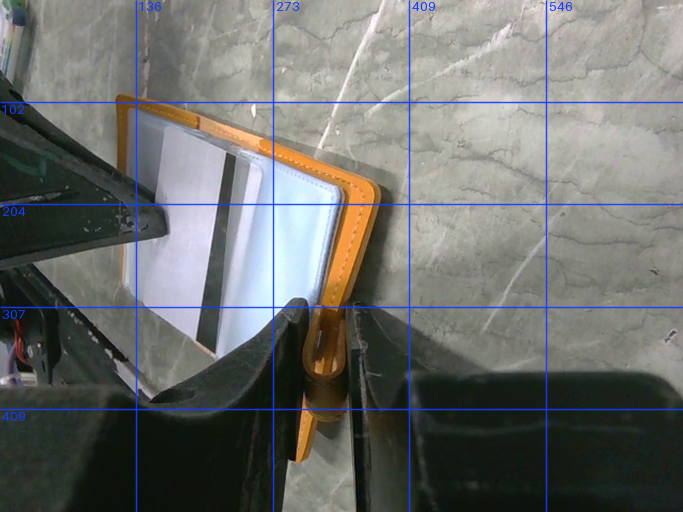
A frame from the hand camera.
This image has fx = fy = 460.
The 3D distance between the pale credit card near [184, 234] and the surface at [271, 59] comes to 8.3 cm.
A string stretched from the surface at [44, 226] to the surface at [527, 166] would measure 18.1 cm.
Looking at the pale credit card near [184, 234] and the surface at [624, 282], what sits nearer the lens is the surface at [624, 282].
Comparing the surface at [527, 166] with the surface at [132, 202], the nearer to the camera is the surface at [527, 166].
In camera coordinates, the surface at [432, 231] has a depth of 13.1 cm.
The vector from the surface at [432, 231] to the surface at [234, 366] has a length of 6.7 cm.
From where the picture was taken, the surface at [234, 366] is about 9.2 cm away.
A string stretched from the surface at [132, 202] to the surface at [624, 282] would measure 17.6 cm.
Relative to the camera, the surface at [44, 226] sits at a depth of 18.6 cm.
